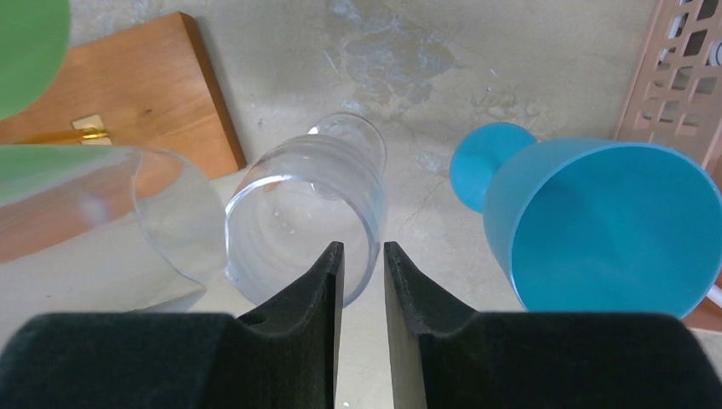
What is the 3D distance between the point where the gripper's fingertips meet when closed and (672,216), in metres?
0.13

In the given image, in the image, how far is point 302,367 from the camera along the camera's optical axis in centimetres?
6.1

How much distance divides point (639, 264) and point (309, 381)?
16.9 centimetres

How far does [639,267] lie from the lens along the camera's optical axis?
167 millimetres

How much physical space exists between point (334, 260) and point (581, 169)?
154mm

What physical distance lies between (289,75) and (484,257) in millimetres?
222

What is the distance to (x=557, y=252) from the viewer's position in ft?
0.69

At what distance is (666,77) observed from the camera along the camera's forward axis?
24.2cm

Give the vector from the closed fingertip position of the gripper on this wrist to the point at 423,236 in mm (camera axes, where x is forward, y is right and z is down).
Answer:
(171, 50, 7)

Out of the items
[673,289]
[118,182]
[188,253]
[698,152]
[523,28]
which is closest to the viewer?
[673,289]

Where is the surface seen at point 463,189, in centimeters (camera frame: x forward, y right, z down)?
(30.4, 7.9, -1.7)

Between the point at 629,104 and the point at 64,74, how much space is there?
427mm

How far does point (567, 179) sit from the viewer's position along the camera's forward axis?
216 millimetres

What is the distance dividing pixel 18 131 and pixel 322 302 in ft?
1.14

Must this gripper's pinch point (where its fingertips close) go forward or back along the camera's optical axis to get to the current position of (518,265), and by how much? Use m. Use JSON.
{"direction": "forward", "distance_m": 0.046}

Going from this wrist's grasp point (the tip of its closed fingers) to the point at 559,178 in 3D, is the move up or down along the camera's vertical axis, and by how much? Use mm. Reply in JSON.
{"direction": "up", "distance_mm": 35}

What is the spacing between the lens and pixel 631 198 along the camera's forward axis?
0.570 ft

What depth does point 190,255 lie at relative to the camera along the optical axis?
335 mm

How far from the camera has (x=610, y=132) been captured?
28.6 cm

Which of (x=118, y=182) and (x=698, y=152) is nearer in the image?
(x=698, y=152)

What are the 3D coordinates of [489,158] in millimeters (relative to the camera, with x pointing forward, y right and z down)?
(292, 96, -41)

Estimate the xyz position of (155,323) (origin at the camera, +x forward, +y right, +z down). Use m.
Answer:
(0.034, -0.020, 0.011)

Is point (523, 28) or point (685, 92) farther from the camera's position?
point (523, 28)

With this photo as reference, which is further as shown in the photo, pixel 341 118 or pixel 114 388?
pixel 341 118

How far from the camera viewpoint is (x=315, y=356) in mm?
74

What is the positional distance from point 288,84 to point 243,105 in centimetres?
4.0

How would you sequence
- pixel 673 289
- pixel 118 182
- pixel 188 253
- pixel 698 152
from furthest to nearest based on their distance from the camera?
pixel 188 253 > pixel 118 182 > pixel 698 152 > pixel 673 289
